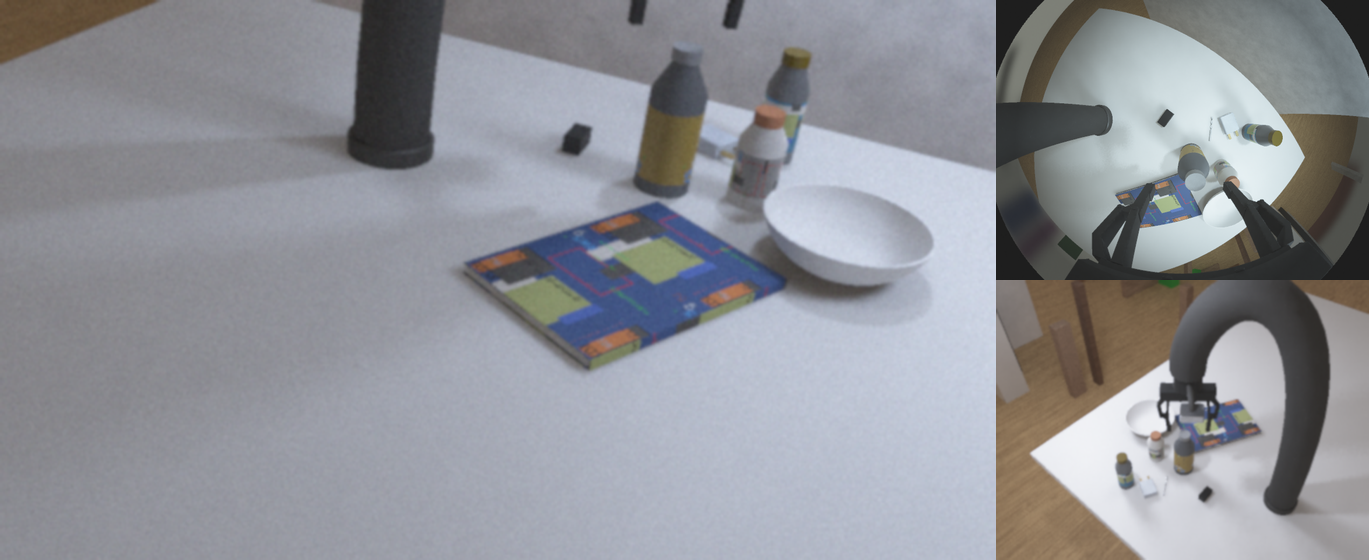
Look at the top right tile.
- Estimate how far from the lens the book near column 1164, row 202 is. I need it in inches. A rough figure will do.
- The camera sees the book near column 1164, row 202 at a depth of 13 inches.
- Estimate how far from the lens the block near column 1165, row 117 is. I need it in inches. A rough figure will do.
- The camera sees the block near column 1165, row 117 at a depth of 11 inches.
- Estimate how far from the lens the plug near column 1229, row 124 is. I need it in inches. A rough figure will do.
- The camera sees the plug near column 1229, row 124 at a depth of 11 inches.
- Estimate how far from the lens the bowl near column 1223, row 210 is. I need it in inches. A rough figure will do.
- The camera sees the bowl near column 1223, row 210 at a depth of 13 inches.
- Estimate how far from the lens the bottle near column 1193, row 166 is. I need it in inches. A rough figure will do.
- The camera sees the bottle near column 1193, row 166 at a depth of 7 inches.
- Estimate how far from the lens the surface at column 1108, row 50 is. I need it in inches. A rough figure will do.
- The camera sees the surface at column 1108, row 50 at a depth of 11 inches.
